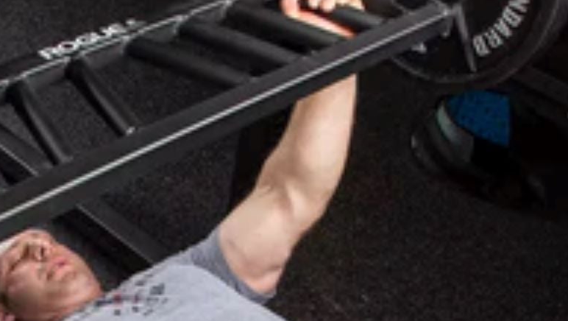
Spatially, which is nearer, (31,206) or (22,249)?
(31,206)

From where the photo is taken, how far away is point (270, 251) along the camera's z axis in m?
1.64

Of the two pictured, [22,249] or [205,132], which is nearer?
[205,132]

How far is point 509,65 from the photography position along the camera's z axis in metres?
1.74

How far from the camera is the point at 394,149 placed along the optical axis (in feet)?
9.71

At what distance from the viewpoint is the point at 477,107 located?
2829 mm

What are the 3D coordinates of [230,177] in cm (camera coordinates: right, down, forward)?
(-15, 5, 274)

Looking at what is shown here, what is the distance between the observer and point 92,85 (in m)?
1.23

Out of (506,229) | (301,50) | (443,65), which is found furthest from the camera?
(506,229)

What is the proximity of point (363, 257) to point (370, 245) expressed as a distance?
56 millimetres

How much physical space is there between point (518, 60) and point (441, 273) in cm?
88

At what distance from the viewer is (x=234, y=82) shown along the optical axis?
123 centimetres

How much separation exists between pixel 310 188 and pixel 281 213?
0.06 metres

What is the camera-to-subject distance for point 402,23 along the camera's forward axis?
1.44 metres

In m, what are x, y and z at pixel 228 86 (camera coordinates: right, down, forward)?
(-0.07, -0.09, 1.24)

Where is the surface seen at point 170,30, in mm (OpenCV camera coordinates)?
(-159, -180, 1403)

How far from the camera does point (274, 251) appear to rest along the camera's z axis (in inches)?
64.6

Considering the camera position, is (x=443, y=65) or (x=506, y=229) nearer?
(x=443, y=65)

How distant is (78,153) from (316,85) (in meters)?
0.35

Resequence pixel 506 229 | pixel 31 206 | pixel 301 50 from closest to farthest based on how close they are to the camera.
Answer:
1. pixel 31 206
2. pixel 301 50
3. pixel 506 229

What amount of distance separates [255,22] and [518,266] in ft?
4.36

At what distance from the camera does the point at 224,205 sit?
266cm

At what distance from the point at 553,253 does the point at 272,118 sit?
1068mm
